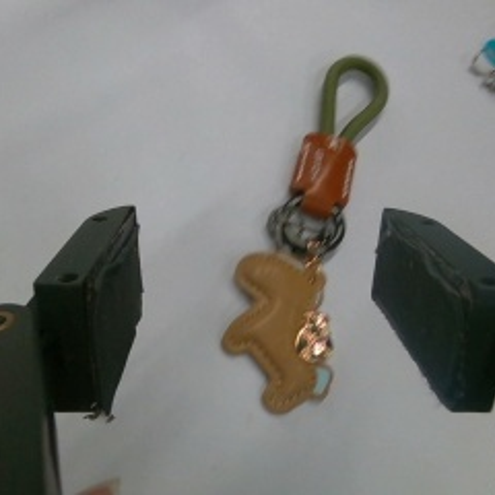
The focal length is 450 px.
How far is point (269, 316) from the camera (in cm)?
16.1
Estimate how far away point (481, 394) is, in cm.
8.0
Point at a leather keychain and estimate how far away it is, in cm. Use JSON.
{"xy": [281, 333], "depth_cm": 16.0}
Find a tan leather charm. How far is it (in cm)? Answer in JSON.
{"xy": [283, 283], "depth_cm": 16.7}
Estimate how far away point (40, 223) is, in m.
0.16
